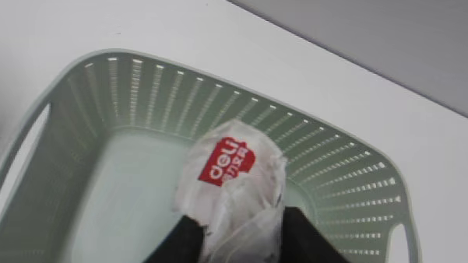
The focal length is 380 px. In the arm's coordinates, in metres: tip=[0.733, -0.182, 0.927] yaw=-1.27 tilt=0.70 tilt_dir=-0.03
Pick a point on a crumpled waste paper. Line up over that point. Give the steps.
Crumpled waste paper: pixel (233, 183)
Going straight down, the gripper lands at: (244, 240)
Error right in the picture ~ -0.008 m
Error up in the picture ~ 0.016 m
Picture right, in the arm's axes = (cos(yaw), sin(yaw)) = (cos(-1.27), sin(-1.27)) = (0.296, -0.955)
Picture up, in the arm's axes = (-sin(yaw), cos(yaw)) = (0.955, 0.296)
Move = error right * picture right + error up * picture up = -0.008 * (0.296, -0.955) + 0.016 * (0.955, 0.296) = (0.013, 0.012) m
New position = tip + move = (0.733, -0.182) + (0.013, 0.012) = (0.746, -0.170) m
Distance to move = sqrt(0.013**2 + 0.012**2) = 0.018 m
Already lined up (within 0.02 m)? 0.018 < 0.02, so yes
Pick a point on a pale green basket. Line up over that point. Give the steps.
Pale green basket: pixel (144, 85)
Going straight down, the gripper lands at: (244, 240)
Error right in the picture ~ -0.031 m
Error up in the picture ~ 0.088 m
Picture right, in the arm's axes = (cos(yaw), sin(yaw)) = (cos(-1.27), sin(-1.27)) = (0.296, -0.955)
Picture up, in the arm's axes = (-sin(yaw), cos(yaw)) = (0.955, 0.296)
Move = error right * picture right + error up * picture up = -0.031 * (0.296, -0.955) + 0.088 * (0.955, 0.296) = (0.075, 0.056) m
New position = tip + move = (0.733, -0.182) + (0.075, 0.056) = (0.808, -0.126) m
Distance to move = sqrt(0.075**2 + 0.056**2) = 0.094 m
Already lined up (within 0.02 m)? 0.094 >= 0.02, so no
